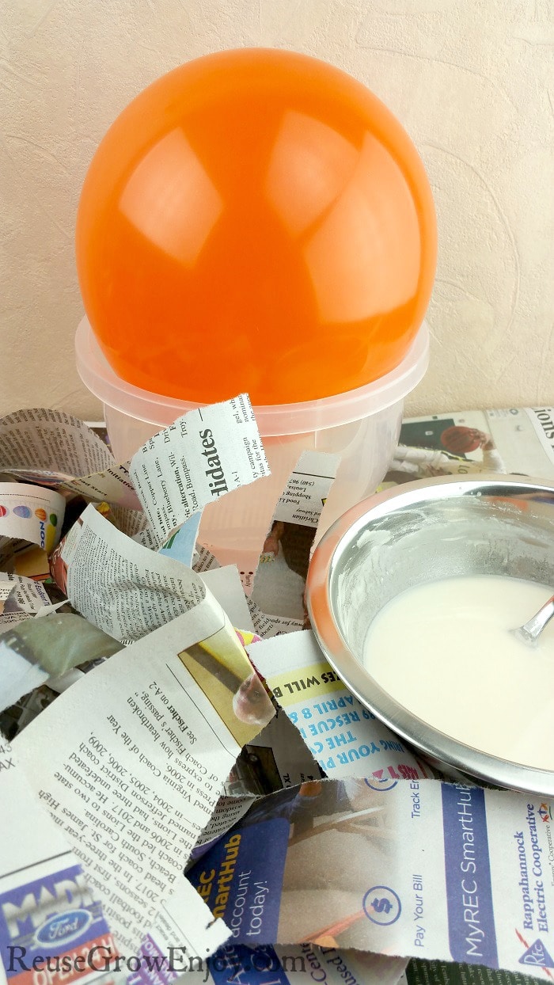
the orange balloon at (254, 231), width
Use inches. 6.6 inches, roughly.
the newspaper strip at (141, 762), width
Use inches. 3.0 inches, roughly.
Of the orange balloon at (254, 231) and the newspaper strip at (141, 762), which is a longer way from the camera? It would be the orange balloon.
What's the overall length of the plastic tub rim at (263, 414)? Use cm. 16.0 centimeters end to end.
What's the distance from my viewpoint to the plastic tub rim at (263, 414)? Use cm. Maybe 54.9 centimeters.
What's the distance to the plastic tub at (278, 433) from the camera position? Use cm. Its depth is about 55.3 centimeters.
